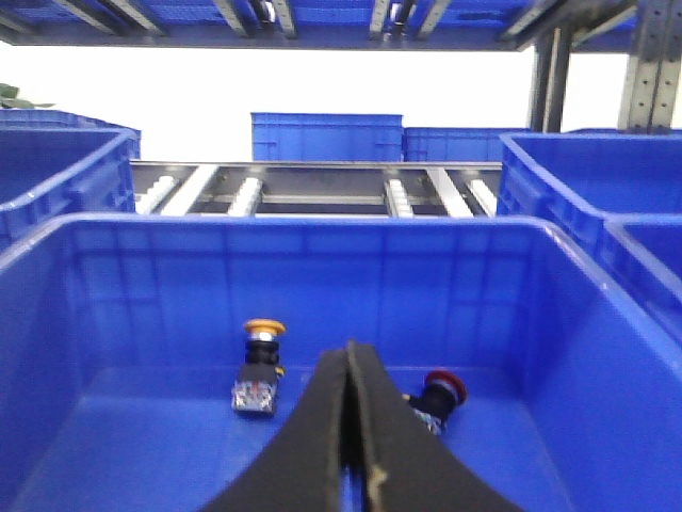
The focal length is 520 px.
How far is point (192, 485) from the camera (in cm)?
37.6
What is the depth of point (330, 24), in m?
1.286
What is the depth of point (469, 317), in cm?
45.8
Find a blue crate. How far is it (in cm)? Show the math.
Position in the image: (313, 138)
Opposite edges: (253, 137), (401, 137)
Span in pixels = 401 - 253 = 148 px
True span ~ 31.2 cm
Depth = focal length * true span / span in pixels = 520 * 31.2 / 148 = 109.6 cm
